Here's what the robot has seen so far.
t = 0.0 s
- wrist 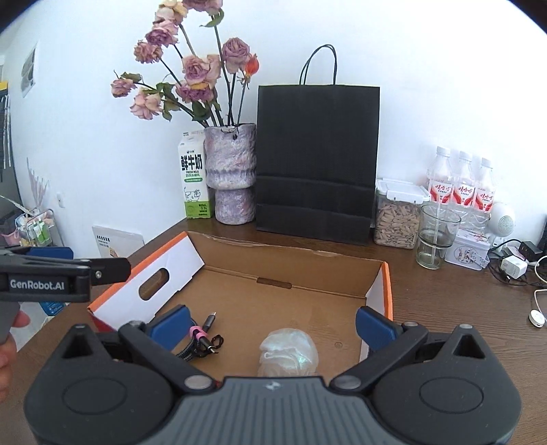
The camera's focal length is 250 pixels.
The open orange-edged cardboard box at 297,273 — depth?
Roughly 39.0 cm.
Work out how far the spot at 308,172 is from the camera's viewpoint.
Approximately 50.4 cm.
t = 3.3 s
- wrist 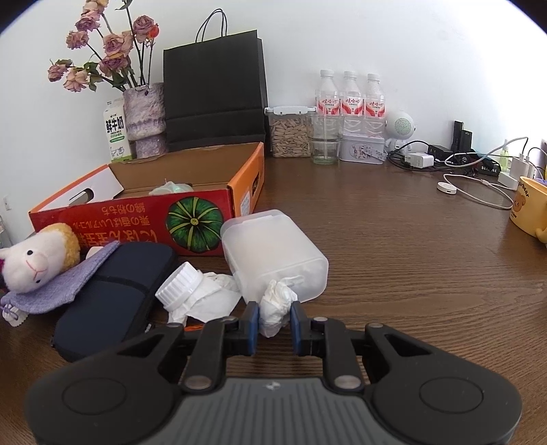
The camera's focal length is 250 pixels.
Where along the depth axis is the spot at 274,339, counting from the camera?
16.7 cm.
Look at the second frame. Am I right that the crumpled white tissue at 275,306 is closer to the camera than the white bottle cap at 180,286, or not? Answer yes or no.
yes
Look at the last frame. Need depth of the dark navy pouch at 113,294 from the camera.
The camera is 16.4 cm from the dark navy pouch at 113,294.
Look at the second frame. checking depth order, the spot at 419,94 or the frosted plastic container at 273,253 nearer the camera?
The frosted plastic container at 273,253 is the nearer one.
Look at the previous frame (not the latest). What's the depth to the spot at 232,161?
54.0 cm.
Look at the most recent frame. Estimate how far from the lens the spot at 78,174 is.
75.8 cm.
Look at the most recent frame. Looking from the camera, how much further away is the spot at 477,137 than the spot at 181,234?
by 32.4 cm
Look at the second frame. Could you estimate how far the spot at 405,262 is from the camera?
The spot at 405,262 sits about 22.9 cm away.
